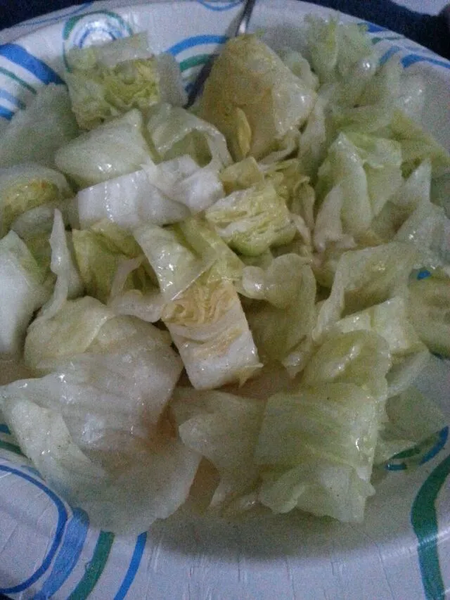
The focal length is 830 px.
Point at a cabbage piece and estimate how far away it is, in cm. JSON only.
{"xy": [319, 450], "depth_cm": 27.1}
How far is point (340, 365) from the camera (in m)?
0.300
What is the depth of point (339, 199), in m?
0.357
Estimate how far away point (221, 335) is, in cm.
31.7
